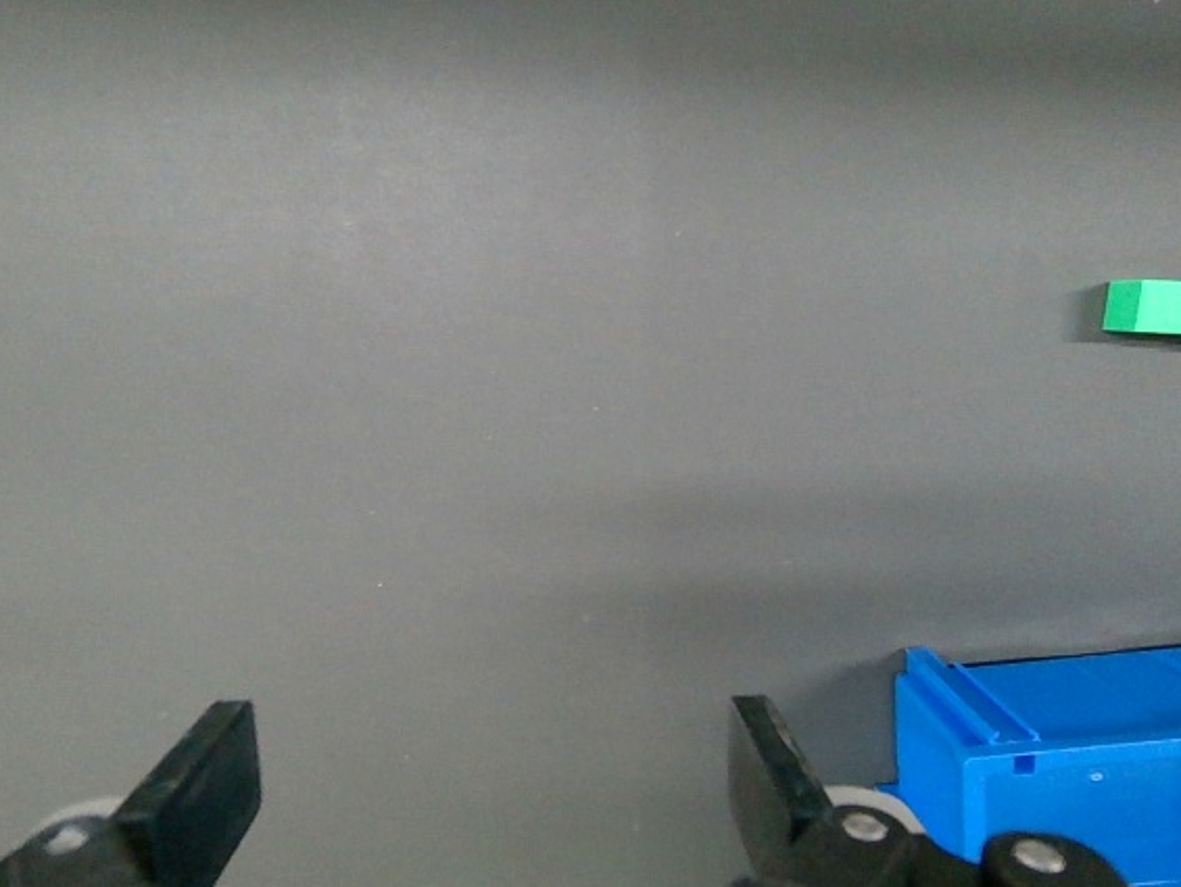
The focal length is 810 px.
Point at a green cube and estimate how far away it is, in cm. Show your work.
Pixel: (1140, 303)
Opposite edges: (1148, 280), (1148, 332)
Apparent size = 332 - 280 = 52 px
Actual size ≈ 3.5 cm
Depth = focal length · actual size / apparent size = 810 · 3.5 / 52 = 54.5 cm
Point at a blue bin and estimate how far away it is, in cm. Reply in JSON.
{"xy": [1086, 750], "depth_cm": 47.5}
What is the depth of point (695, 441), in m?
0.593
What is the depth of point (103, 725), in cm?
63.5
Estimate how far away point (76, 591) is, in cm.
61.7
